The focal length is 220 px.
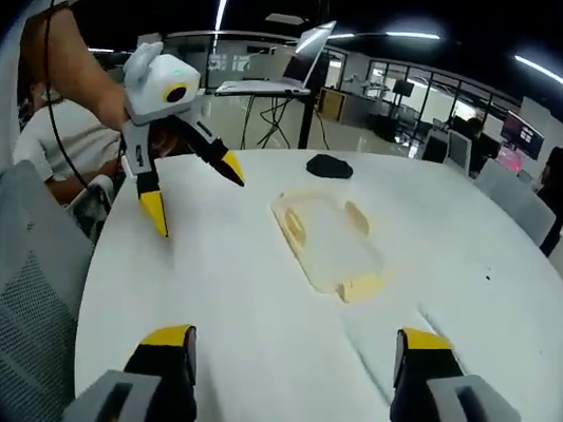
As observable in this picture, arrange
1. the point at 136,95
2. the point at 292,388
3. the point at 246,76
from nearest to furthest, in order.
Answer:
1. the point at 292,388
2. the point at 136,95
3. the point at 246,76

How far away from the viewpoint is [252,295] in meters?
0.214

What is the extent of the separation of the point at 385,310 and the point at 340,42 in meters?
6.117

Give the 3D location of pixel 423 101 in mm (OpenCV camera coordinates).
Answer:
(3064, -2467, 3738)

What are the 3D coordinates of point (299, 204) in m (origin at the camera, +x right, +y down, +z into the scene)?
(0.029, -0.011, 0.359)

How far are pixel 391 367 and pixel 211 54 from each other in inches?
225.82

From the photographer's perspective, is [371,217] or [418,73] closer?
[371,217]

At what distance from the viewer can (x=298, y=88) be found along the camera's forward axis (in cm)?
58.8

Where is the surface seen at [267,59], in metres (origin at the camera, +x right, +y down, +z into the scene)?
(-0.359, -3.546, 4.315)

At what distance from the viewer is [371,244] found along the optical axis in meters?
0.297

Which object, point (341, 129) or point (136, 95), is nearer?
point (136, 95)

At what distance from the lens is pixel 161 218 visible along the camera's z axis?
207 mm

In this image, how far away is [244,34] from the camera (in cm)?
392.5

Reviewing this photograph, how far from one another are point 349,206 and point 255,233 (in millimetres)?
146

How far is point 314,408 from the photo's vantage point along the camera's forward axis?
124 mm

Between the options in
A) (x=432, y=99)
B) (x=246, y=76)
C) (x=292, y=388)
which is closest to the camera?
(x=292, y=388)

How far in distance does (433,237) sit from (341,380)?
1.000ft

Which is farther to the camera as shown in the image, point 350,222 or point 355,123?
point 355,123

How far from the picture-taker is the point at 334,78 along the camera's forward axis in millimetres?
4766

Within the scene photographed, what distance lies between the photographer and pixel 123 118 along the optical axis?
0.186 meters

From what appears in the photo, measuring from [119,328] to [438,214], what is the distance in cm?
57.6

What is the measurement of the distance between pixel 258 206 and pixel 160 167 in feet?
0.833

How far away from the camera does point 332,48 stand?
4362mm
